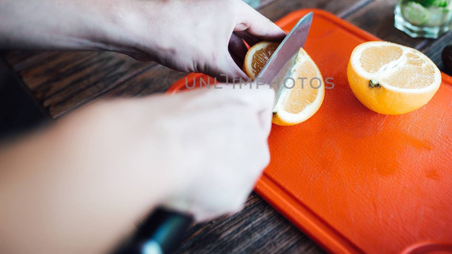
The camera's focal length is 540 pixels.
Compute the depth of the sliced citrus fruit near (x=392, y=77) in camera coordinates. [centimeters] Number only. 42.0
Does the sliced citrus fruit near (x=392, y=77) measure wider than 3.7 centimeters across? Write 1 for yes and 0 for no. 1
